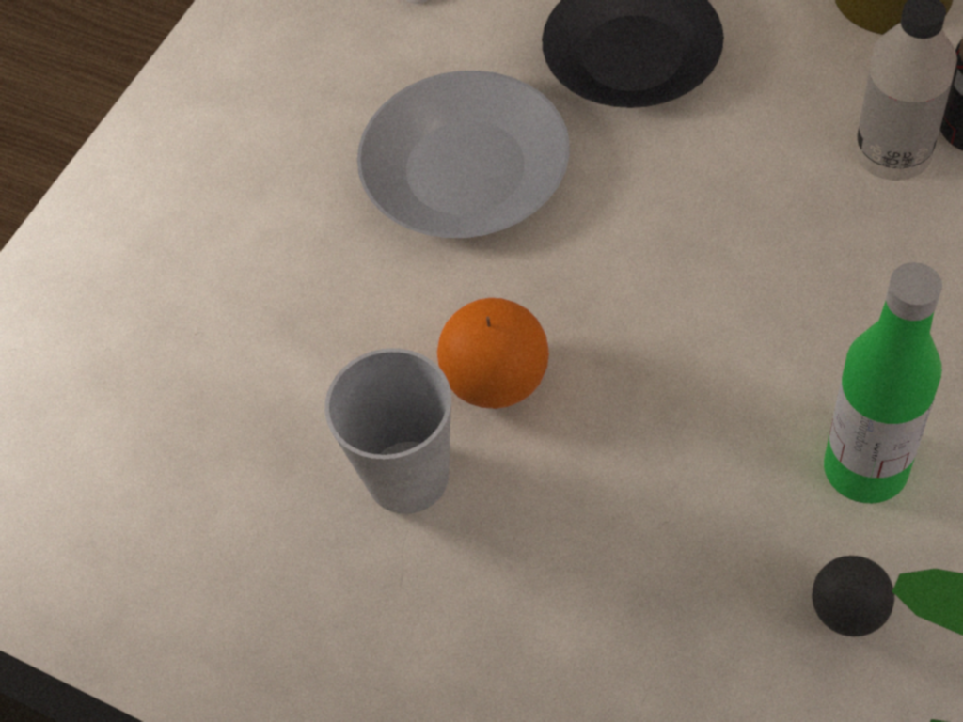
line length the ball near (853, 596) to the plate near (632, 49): 53.8cm.
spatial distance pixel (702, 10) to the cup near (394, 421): 46.7cm.
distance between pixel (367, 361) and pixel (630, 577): 23.6cm.
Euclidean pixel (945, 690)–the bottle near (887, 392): 20.8cm.
